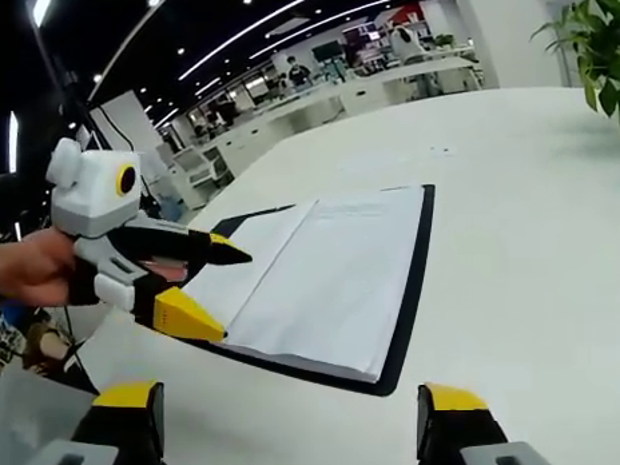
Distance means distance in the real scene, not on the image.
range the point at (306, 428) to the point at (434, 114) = 32.6 inches
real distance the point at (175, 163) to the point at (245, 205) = 125.3 inches
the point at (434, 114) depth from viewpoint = 28.6 inches
